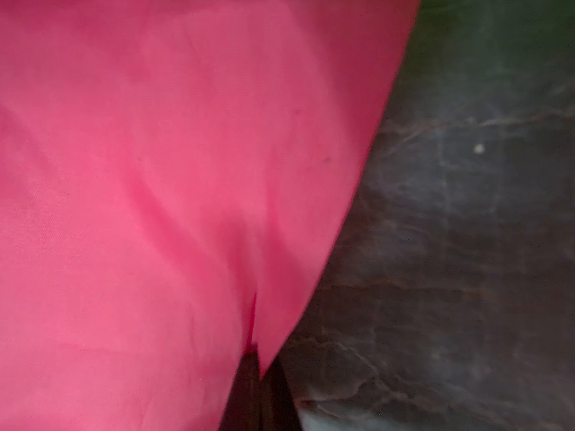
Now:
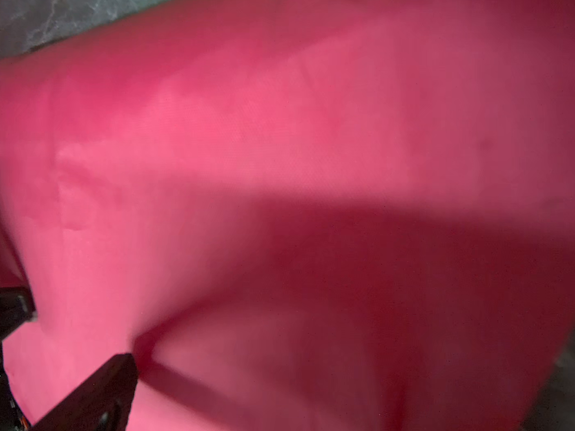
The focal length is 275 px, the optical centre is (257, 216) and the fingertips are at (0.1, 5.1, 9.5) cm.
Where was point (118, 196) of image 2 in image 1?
[3, 120]
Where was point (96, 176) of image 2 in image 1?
out of view
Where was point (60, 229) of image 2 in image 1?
out of view
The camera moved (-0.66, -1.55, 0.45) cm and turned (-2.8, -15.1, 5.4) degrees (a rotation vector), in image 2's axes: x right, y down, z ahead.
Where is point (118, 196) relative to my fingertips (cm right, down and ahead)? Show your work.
Match in image 1: (3, 120)
Lens distortion: small, but non-square pixels can throw off triangulation
Depth ~ 8.8 cm
Right of the camera = (x - centre x) * depth / focal length = (118 - 257) * 8.8 / 275 = -4.4 cm
Down from the camera = (y - centre y) * depth / focal length = (196 - 216) * 8.8 / 275 = -0.6 cm
Offset = (right, down, depth) - fingertips = (-4.4, -0.6, 8.8) - (0.1, 5.1, 9.5) = (-4.5, -5.7, -0.7) cm
Between the fingers? no
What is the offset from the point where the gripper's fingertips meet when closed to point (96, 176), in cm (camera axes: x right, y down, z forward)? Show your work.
Match in image 1: out of view, so can't triangulate
Depth ~ 9.1 cm
Right of the camera = (x - centre x) * depth / focal length = (96 - 257) * 9.1 / 275 = -5.3 cm
Down from the camera = (y - centre y) * depth / focal length = (176 - 216) * 9.1 / 275 = -1.3 cm
Offset = (right, down, depth) - fingertips = (-5.3, -1.3, 9.1) - (0.1, 5.1, 9.5) = (-5.4, -6.4, -0.4) cm
Between the fingers? no
